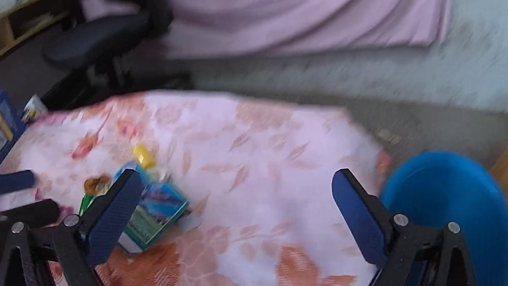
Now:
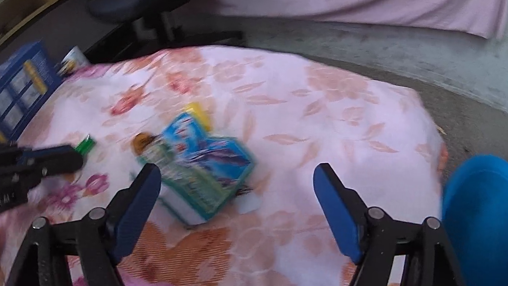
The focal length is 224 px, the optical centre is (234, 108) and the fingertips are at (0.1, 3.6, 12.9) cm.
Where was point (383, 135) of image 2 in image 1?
[306, 154]
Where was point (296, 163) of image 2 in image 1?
[228, 187]
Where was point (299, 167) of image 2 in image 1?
[230, 190]
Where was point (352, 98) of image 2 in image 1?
[276, 127]
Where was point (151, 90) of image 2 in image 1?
[104, 136]
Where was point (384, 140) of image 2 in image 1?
[307, 158]
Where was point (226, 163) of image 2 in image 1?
[159, 203]
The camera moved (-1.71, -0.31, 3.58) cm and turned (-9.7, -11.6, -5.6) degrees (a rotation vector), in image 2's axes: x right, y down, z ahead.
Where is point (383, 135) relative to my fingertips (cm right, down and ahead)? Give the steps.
Match in image 1: (306, 154)
Lens distortion: too large to triangulate
Depth by eye ≈ 15.4 cm
Right of the camera ≈ 12.3 cm
Down from the camera ≈ 2.2 cm
From the fingertips = (right, down, depth) - fingertips = (12.3, 2.2, 15.4) - (0.1, 3.6, 12.9) = (12.2, -1.4, 2.5) cm
Would closing now pinch that exact spot? no
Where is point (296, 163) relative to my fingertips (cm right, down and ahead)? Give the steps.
Match in image 1: (228, 187)
Lens distortion: too large to triangulate
Depth by eye ≈ 15.6 cm
Right of the camera ≈ 4.5 cm
Down from the camera ≈ 4.0 cm
From the fingertips = (right, down, depth) - fingertips = (4.5, 4.0, 15.6) - (0.1, 3.6, 12.9) = (4.4, 0.4, 2.7) cm
Would closing now pinch that exact spot? no
